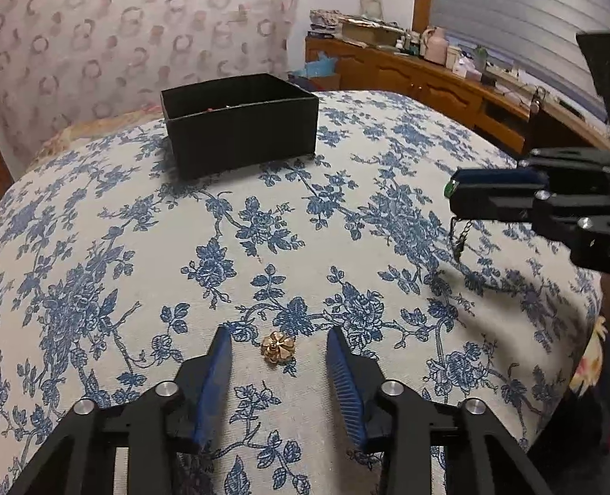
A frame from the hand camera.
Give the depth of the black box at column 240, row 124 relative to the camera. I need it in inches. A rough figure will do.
8

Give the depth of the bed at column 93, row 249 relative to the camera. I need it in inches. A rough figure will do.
6

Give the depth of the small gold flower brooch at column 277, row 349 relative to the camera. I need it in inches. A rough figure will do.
5

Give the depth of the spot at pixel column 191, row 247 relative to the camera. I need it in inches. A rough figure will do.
7

